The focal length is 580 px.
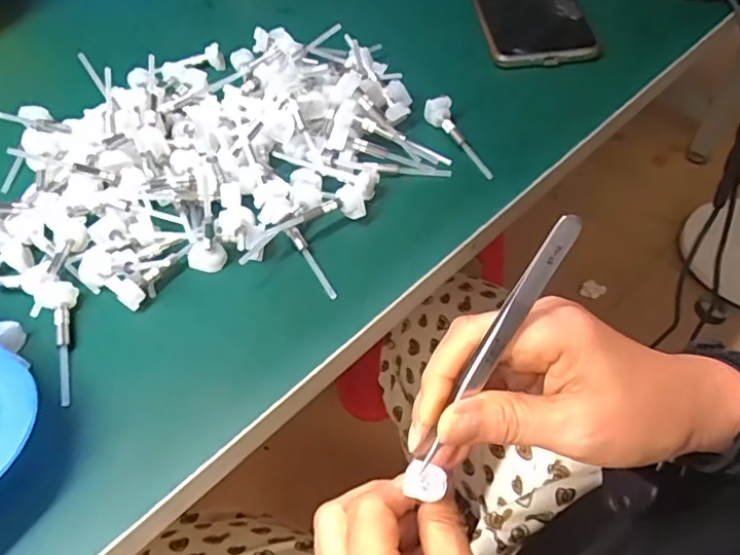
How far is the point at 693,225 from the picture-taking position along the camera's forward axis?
1.133 metres

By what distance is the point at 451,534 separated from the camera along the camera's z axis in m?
0.254

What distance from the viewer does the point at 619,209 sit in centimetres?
124.6

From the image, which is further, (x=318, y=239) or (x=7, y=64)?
(x=7, y=64)

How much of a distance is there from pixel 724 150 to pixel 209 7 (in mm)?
1219

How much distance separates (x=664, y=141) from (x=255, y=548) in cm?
118.6

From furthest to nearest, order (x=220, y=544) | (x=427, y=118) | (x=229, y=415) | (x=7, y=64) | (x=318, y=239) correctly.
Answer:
(x=220, y=544)
(x=7, y=64)
(x=427, y=118)
(x=318, y=239)
(x=229, y=415)

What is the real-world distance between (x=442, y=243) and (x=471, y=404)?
0.370ft

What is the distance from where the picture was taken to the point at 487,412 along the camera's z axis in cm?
23.6

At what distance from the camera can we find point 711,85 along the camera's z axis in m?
1.138

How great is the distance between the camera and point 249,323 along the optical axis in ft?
0.984

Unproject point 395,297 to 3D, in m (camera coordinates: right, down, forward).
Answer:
(0.013, 0.010, 0.302)

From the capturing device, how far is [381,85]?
379mm

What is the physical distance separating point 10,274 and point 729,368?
0.364 m

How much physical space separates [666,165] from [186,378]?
4.171ft

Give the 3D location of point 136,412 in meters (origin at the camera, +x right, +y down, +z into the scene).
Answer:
(-0.111, 0.064, 0.279)

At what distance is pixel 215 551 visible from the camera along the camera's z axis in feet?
1.585

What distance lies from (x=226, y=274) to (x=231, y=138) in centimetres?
9.3

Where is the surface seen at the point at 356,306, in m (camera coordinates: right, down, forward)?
(-0.007, 0.015, 0.299)

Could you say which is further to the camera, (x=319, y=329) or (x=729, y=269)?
(x=729, y=269)

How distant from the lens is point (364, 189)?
33.1cm

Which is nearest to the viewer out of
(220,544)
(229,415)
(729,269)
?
(229,415)

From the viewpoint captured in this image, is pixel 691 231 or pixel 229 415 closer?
pixel 229 415
